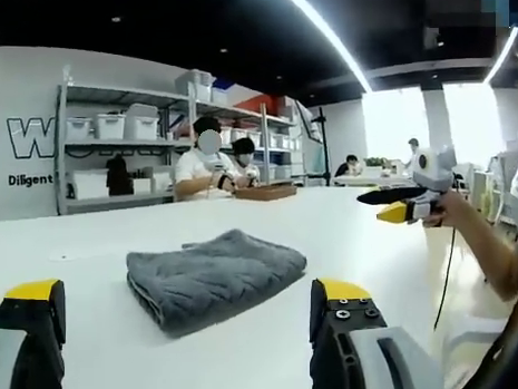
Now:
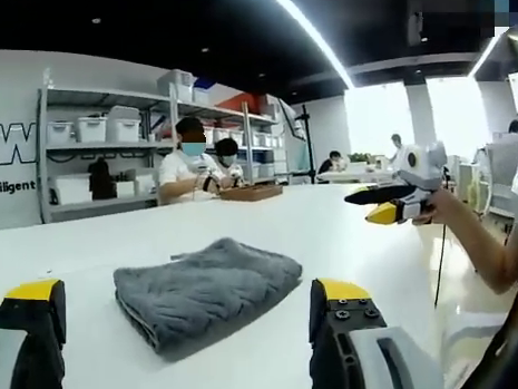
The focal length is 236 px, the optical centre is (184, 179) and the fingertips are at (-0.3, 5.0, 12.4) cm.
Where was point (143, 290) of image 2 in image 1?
[152, 272]
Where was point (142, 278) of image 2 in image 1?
[152, 261]
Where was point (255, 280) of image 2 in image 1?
[259, 268]
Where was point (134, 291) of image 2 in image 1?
[143, 272]
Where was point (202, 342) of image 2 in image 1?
[205, 321]
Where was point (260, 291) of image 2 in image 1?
[263, 278]
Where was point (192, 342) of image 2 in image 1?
[195, 320]
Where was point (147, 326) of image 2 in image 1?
[154, 302]
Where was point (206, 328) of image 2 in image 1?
[209, 307]
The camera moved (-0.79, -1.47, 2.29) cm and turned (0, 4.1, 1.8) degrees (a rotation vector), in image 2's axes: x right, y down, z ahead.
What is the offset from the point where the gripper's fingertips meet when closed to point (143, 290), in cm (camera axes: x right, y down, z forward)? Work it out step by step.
In image 1: (152, 272)
Lens distortion: too large to triangulate
Depth ≈ 28.5 cm
Right of the camera ≈ -5.4 cm
Down from the camera ≈ 14.7 cm
Offset = (right, down, depth) - fingertips = (-5.4, 14.7, 28.5) - (-0.3, 5.0, 12.4) = (-5.1, 9.7, 16.1) cm
Is that point where the fingertips would close? no
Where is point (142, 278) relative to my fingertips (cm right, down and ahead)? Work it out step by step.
In image 1: (152, 261)
Lens distortion: too large to triangulate
Depth ≈ 31.4 cm
Right of the camera ≈ -6.1 cm
Down from the camera ≈ 14.1 cm
Offset = (right, down, depth) - fingertips = (-6.1, 14.1, 31.4) - (-0.3, 5.0, 12.4) = (-5.8, 9.1, 19.0) cm
Is that point where the fingertips would close? no
